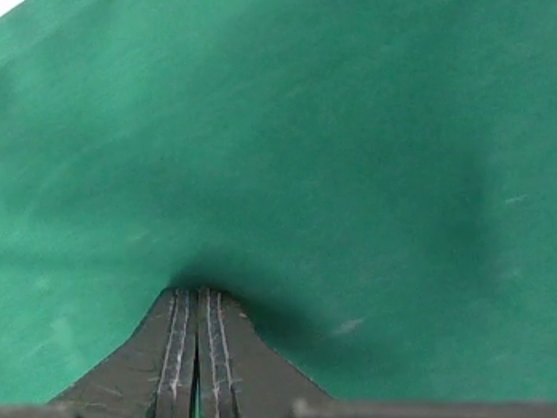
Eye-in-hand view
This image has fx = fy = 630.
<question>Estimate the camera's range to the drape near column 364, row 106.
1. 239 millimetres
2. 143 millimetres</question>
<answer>2.</answer>
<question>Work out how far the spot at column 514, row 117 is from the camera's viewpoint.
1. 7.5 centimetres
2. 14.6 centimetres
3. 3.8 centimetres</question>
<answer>2.</answer>
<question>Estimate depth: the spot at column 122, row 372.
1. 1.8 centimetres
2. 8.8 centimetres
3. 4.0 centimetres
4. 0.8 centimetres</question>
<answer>2.</answer>
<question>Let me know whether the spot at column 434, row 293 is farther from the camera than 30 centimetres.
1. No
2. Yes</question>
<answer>1.</answer>
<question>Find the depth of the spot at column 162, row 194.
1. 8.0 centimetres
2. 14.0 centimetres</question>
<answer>2.</answer>
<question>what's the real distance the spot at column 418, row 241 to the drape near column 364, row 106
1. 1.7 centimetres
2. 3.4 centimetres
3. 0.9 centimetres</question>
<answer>2.</answer>
